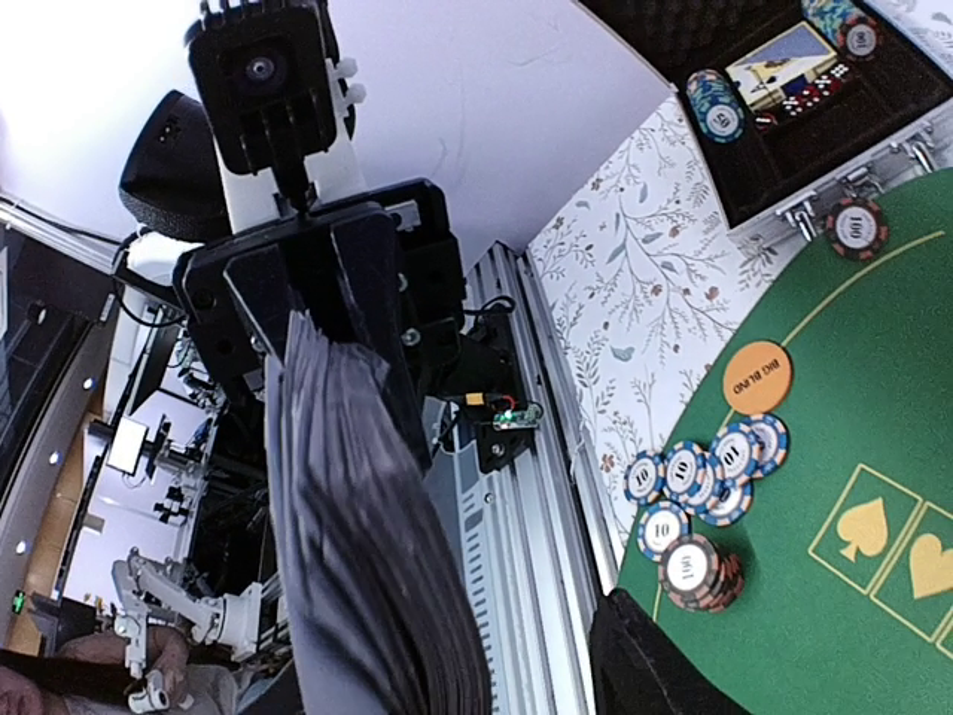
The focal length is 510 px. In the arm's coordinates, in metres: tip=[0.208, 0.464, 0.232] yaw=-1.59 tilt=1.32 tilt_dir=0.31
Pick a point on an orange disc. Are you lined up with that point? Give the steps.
Orange disc: at (760, 376)
Going straight down, the gripper lands at: (814, 626)
Gap right in the picture ~ 0.016 m, ignoring height (the point only appears left of the landing spot because of the viewpoint)
Gap up in the picture ~ 0.153 m
Picture right, in the arm's axes = (cos(yaw), sin(yaw)) = (cos(-1.59), sin(-1.59)) = (-0.019, -1.000)
Picture up, in the arm's axes = (-sin(yaw), cos(yaw)) = (1.000, -0.019)
Move = gap right * picture right + gap up * picture up = 0.016 * (-0.019, -1.000) + 0.153 * (1.000, -0.019) = (0.153, -0.019) m
Target = tip + move = (0.208, 0.464) + (0.153, -0.019) = (0.361, 0.445) m
Length of the move = sqrt(0.153**2 + (-0.019)**2) = 0.154 m
Lined up (within 0.02 m)? 0.154 >= 0.02, so no
